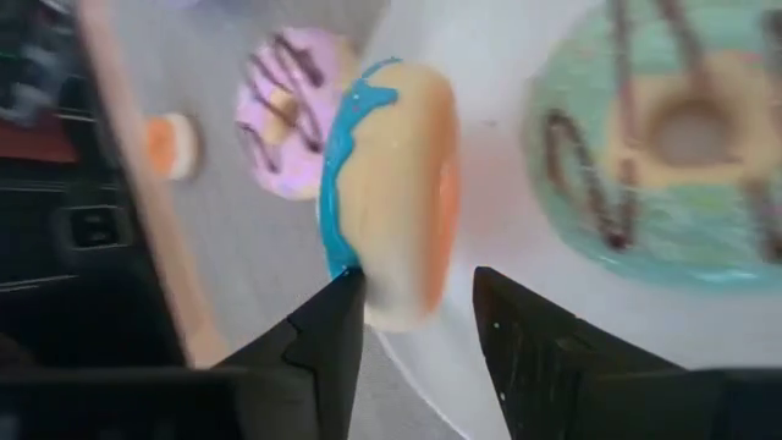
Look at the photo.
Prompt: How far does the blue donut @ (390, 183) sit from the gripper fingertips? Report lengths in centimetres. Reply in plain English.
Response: I estimate 3 cm.

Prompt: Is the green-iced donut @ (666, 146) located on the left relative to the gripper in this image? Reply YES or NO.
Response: NO.

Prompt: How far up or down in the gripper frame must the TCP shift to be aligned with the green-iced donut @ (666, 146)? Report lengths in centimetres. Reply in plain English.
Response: Looks like 4 cm up.

